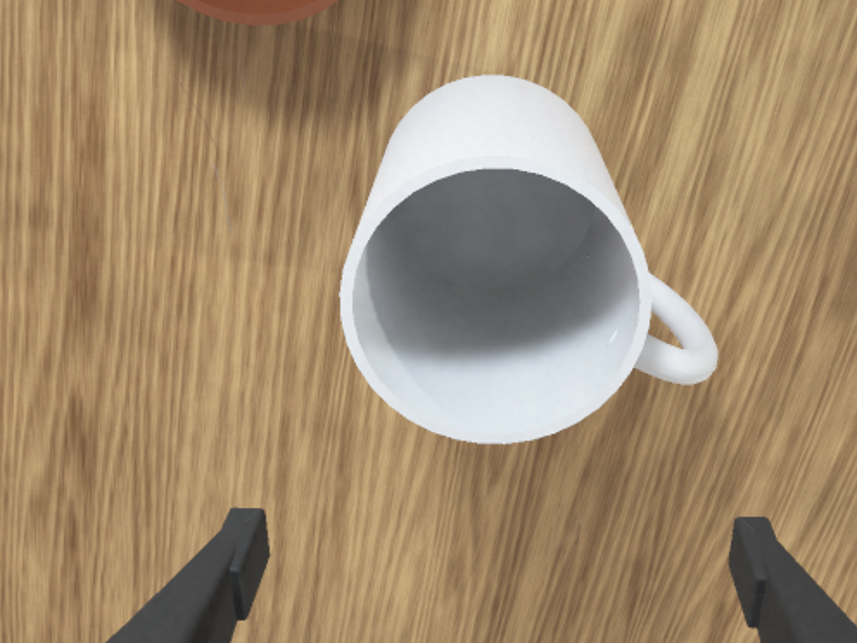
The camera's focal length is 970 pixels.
**Looking down from my wrist, is the surface at column 225, row 372 off to my left? True or false?**
True.

**How far must you still advance to be level with the mug (cm)?**
Roughly 18.3 centimeters ahead of the tips.

**Is the gripper going to be short of the surface at column 225, row 372 even after moving 10 centimeters in the direction it points? True or false?**
True.

**Determine whether the gripper is lined up with the mug to a tolerance of 4 centimeters. True or false?**
True.

